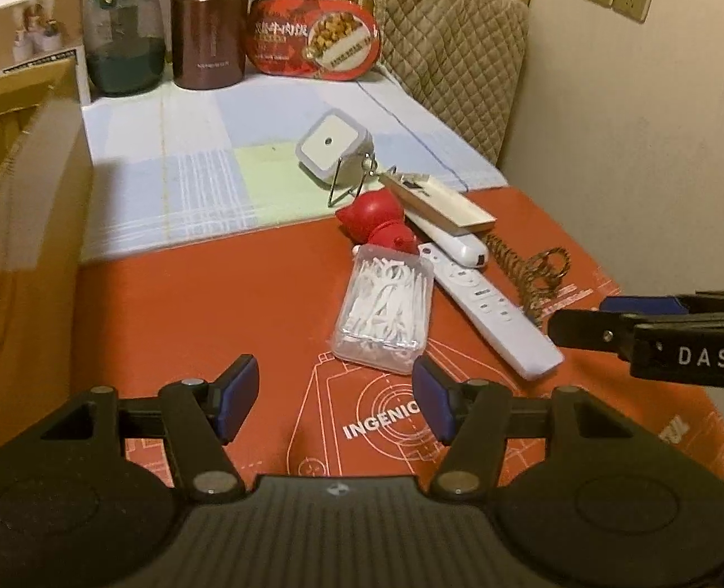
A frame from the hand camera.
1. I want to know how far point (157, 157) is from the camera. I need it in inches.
15.1
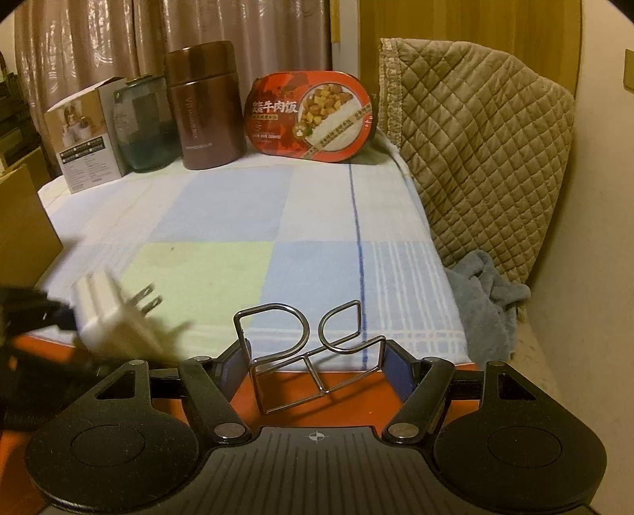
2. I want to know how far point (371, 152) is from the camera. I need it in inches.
16.1
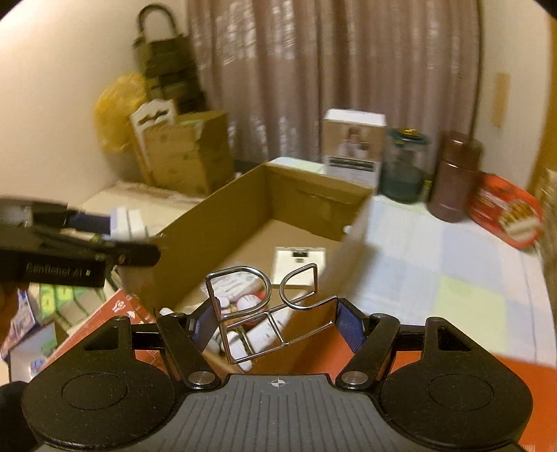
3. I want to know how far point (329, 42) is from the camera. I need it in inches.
41.5
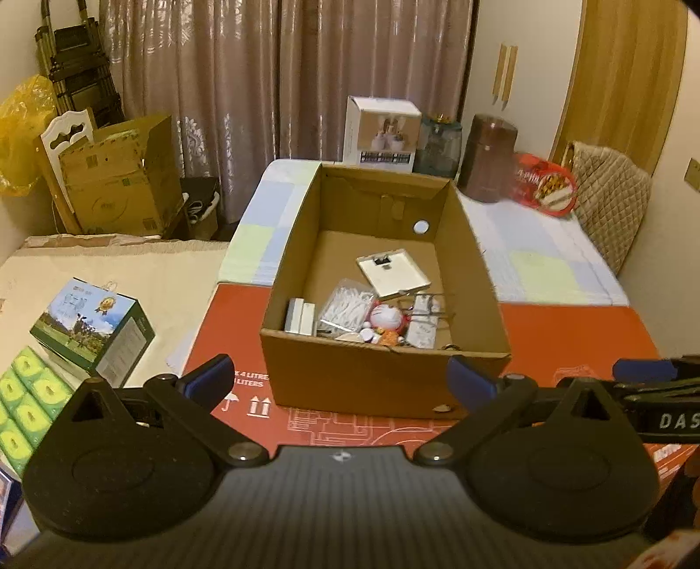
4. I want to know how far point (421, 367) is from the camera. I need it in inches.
10.1
